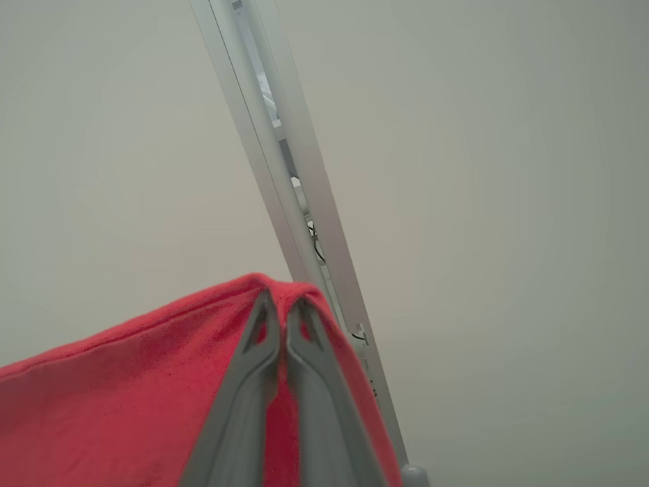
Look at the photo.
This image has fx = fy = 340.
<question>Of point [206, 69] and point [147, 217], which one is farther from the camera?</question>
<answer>point [147, 217]</answer>
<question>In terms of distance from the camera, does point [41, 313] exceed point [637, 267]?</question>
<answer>yes</answer>
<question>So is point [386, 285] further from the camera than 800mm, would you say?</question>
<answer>no</answer>
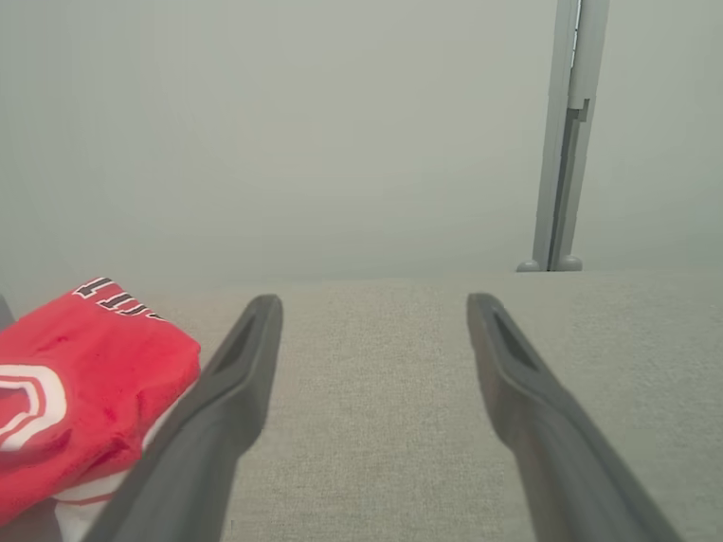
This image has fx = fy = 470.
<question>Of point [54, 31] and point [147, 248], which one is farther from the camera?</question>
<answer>point [147, 248]</answer>
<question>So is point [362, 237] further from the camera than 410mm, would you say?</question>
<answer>yes</answer>
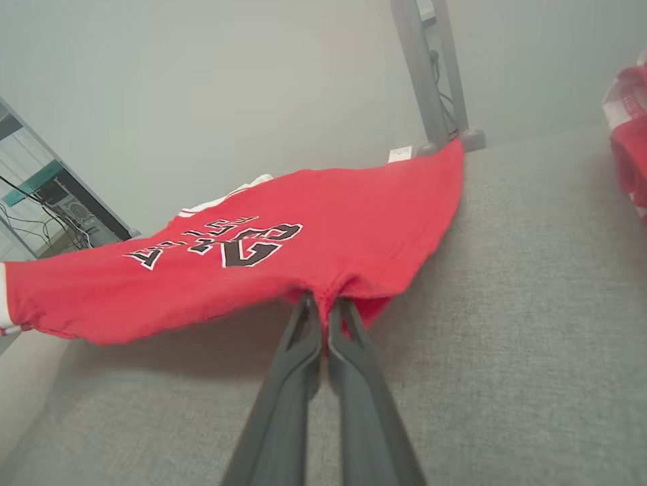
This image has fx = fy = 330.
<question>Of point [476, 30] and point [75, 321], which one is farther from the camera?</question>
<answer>point [476, 30]</answer>
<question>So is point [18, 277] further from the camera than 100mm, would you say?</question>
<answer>yes</answer>
